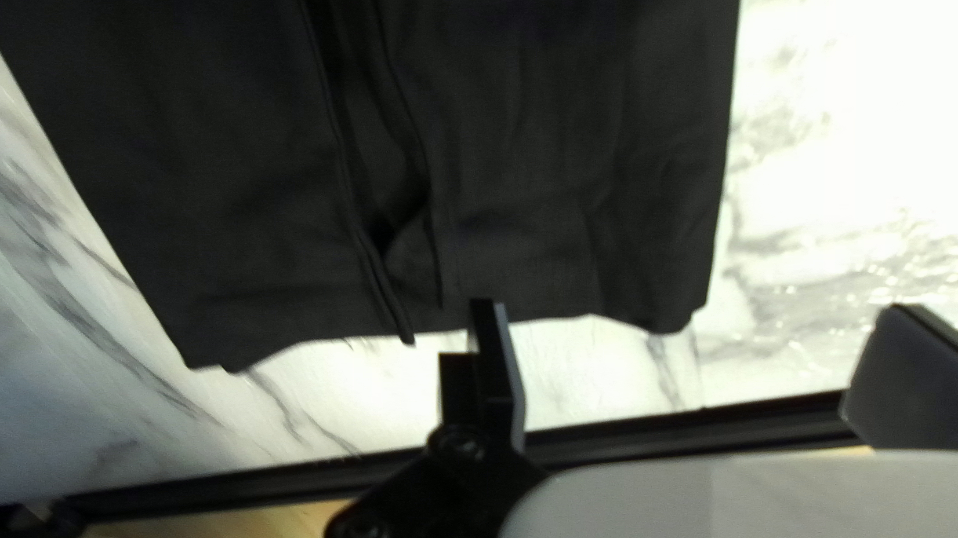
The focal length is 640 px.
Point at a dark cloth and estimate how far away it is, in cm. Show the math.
Position in the image: (352, 161)
Opposite edges: (75, 185), (721, 185)
Apparent size = 721 - 75 = 646 px
Actual size: about 23.7 cm
Depth = focal length * actual size / apparent size = 640 * 23.7 / 646 = 23.5 cm
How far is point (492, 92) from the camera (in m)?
0.20
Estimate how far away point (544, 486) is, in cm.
8.2
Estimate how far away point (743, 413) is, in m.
0.29
